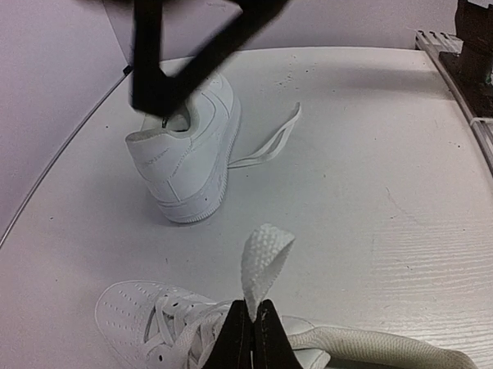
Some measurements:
How should the jaws travel relative to themselves to get to the shoe near (159, 326), in millimeters? No need to be exact.
Answer: left by 63mm, then down by 72mm, then forward by 32mm
